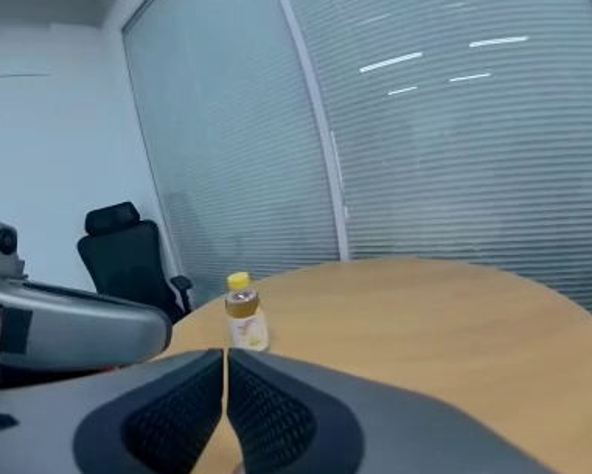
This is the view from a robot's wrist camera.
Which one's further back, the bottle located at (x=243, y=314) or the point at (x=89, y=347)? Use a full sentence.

In terms of distance to the camera, between the bottle located at (x=243, y=314) and the point at (x=89, y=347) the larger belongs to the bottle located at (x=243, y=314).

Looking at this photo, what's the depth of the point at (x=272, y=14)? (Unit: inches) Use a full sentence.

Measured from the camera, the point at (x=272, y=14) is 27.7 in away.

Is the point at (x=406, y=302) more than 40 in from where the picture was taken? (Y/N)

N

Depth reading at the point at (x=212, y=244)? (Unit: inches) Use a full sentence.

In this image, the depth of the point at (x=212, y=244) is roughly 46.8 in.

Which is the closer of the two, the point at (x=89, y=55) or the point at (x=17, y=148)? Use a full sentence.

Of the point at (x=89, y=55) and the point at (x=17, y=148), the lower depth value goes to the point at (x=17, y=148).

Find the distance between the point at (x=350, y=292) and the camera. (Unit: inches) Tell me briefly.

The point at (x=350, y=292) sits 25.7 in from the camera.

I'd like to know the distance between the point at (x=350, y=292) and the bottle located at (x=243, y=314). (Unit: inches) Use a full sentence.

Taking depth into account, the point at (x=350, y=292) and the bottle located at (x=243, y=314) are 13.5 in apart.

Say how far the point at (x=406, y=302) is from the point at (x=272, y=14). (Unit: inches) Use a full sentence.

The 3D distance between the point at (x=406, y=302) and the point at (x=272, y=14) comes to 41.3 in.

